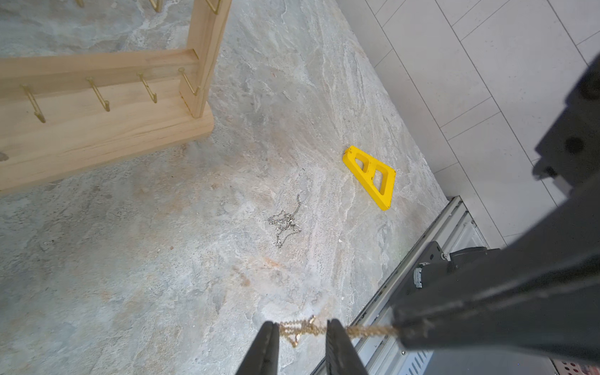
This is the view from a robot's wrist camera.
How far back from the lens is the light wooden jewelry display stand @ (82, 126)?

25 centimetres.

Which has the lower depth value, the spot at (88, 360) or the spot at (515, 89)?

The spot at (88, 360).

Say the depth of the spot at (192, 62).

25 centimetres.

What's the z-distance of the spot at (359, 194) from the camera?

45 centimetres.

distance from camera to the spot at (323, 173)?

42 centimetres.

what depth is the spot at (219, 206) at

31 centimetres.

